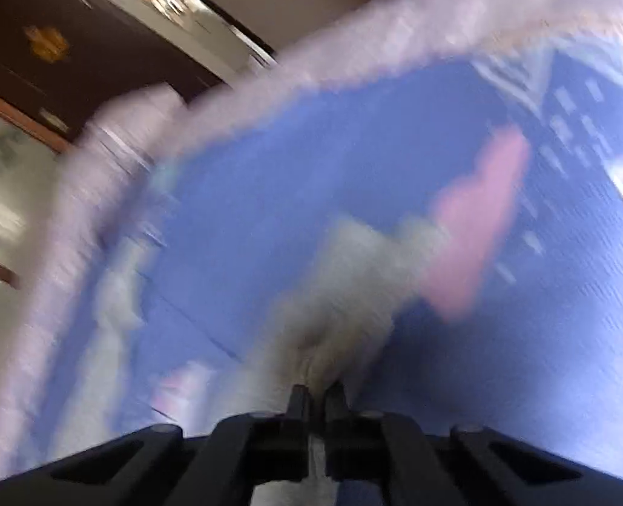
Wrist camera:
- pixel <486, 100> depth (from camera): 237 mm
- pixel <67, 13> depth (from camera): 2122 mm
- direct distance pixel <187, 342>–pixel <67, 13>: 2690 mm
